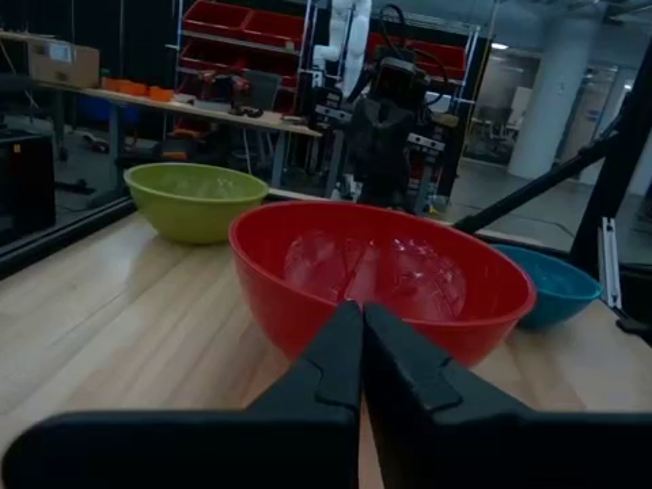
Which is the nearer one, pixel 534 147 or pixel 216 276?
pixel 216 276

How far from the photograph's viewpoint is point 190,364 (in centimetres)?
36.7

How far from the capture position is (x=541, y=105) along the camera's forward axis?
4903mm

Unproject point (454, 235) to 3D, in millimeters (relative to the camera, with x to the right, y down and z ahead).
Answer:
(131, -9, 448)

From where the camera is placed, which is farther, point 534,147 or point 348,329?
point 534,147

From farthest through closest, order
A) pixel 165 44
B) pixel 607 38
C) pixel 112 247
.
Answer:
pixel 607 38, pixel 165 44, pixel 112 247

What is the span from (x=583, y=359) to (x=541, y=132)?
5.18m

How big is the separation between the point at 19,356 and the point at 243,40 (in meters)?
3.81

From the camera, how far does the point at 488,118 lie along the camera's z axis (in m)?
5.03

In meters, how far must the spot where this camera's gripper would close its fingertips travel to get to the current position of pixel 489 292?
0.31

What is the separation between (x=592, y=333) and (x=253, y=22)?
3.83m

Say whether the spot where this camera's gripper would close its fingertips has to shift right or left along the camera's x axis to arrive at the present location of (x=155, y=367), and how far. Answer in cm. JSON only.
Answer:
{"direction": "left", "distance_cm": 15.0}

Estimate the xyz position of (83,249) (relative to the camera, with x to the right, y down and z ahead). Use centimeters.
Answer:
(-29.6, 0.6, 53.5)

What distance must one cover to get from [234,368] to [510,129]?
17.459 feet

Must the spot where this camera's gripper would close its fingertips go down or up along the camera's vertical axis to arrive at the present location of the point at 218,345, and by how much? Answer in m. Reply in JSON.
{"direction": "down", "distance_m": 0.072}

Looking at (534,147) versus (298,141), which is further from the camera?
(534,147)

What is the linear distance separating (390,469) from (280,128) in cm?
296.7

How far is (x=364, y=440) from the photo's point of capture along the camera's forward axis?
319mm

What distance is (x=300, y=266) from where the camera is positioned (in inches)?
17.23

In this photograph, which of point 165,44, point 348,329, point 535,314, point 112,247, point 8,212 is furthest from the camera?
point 165,44

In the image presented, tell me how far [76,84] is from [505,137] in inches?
169.32

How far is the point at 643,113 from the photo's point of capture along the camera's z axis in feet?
2.17

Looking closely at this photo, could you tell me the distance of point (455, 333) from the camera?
0.897 feet

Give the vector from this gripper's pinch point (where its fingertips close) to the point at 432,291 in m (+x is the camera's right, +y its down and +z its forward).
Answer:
(0.090, 0.024, 0.307)

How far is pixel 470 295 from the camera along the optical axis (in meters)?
0.40

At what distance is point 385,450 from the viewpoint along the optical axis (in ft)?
0.27

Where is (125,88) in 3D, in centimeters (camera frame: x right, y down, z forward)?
(-138.7, -107.5, 304.8)
